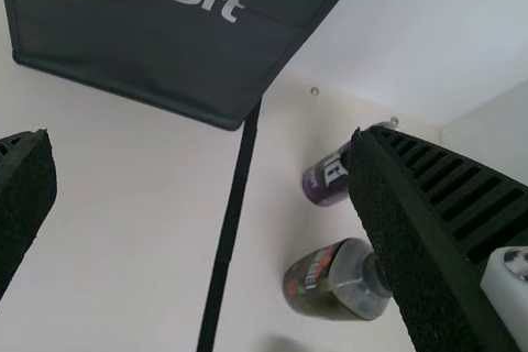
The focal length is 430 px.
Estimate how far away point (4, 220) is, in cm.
8.7
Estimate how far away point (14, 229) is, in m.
0.092
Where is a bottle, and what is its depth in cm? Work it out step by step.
Position in the image: (332, 279)
Endpoints: (318, 249), (349, 320)
Span in the image = √((349 - 318)² + (320 - 249)²) = 77 px
Actual span ≈ 7.3 cm
Distance = focal length × actual span / span in the image = 430 × 7.3 / 77 = 40.8 cm
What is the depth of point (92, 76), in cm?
52.6
